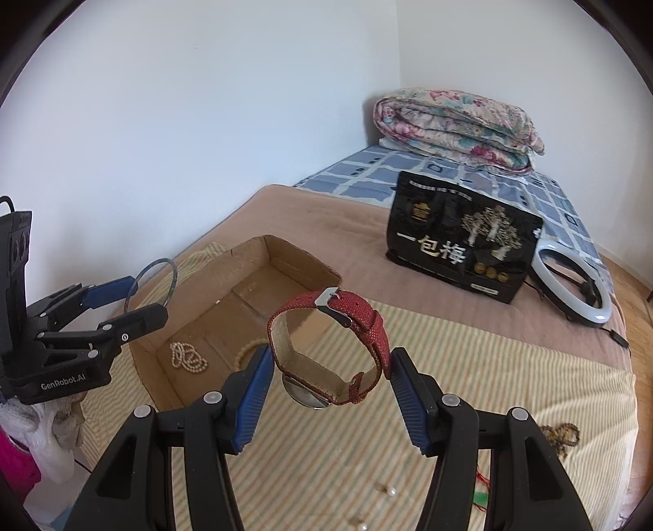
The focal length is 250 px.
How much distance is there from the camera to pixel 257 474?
0.642 feet

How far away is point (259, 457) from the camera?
20.9cm

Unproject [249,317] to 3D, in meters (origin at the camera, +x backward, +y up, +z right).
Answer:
(-0.335, -0.047, -0.109)

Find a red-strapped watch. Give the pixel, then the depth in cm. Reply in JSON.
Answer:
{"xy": [359, 314], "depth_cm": 10.2}

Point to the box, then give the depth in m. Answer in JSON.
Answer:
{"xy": [301, 260], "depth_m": 0.348}

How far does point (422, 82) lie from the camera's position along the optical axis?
1.017 metres

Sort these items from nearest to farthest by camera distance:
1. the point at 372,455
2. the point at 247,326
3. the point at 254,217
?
the point at 372,455
the point at 247,326
the point at 254,217

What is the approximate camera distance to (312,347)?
0.306 meters

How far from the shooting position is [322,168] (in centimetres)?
83.9

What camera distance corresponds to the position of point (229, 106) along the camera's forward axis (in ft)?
1.428

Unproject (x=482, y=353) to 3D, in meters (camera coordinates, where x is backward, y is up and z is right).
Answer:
(-0.273, -0.091, 0.201)

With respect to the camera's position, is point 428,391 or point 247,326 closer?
point 428,391

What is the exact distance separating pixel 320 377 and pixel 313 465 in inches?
6.16

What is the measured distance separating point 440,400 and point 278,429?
22.0 centimetres

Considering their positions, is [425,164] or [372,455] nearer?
[372,455]

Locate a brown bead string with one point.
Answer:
[560,437]

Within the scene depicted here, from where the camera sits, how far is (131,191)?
1.107 ft

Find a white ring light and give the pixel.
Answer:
(572, 282)

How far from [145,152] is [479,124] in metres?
1.081

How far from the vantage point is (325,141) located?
2.569 ft

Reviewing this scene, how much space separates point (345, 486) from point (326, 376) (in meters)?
0.161

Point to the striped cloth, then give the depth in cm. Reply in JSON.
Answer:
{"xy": [509, 367], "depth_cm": 25.2}
